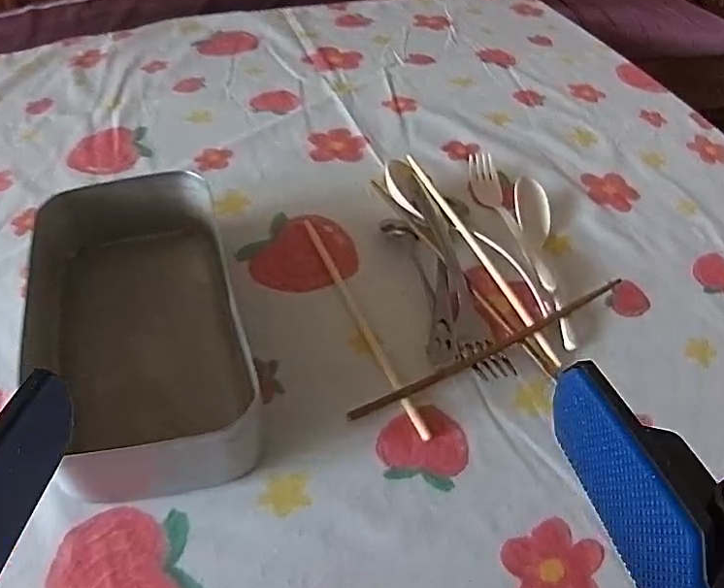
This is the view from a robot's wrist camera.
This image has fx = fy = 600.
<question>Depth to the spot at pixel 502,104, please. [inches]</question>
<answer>22.7 in</answer>
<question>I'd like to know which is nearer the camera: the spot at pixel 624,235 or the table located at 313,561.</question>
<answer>the table located at 313,561</answer>
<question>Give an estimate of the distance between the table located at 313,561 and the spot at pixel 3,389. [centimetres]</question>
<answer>21.5 cm</answer>
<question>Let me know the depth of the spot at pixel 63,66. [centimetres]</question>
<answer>62.1 cm</answer>
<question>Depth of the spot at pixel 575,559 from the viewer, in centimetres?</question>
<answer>27.3 cm</answer>
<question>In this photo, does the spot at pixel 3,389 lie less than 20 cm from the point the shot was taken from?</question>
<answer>no</answer>
